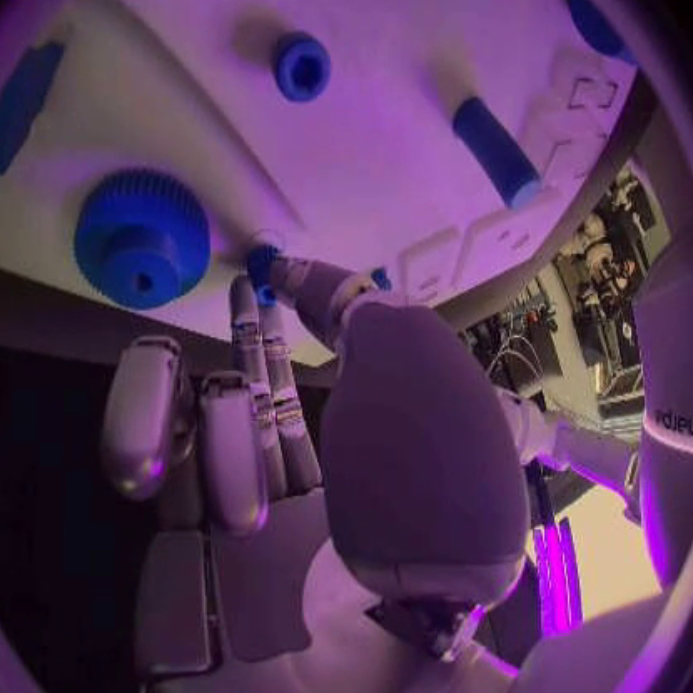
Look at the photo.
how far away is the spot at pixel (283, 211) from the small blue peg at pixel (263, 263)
2.4cm
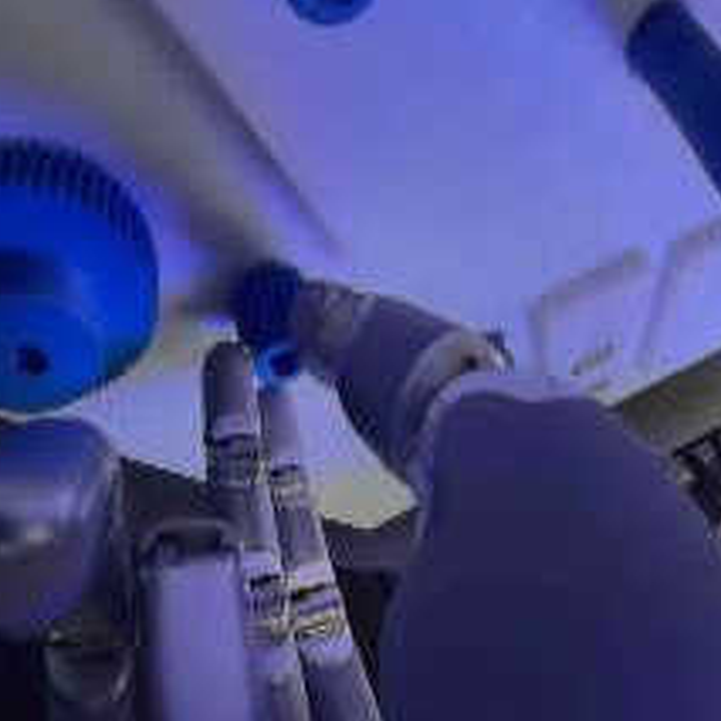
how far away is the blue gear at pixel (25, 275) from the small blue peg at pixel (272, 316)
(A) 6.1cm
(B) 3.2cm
A
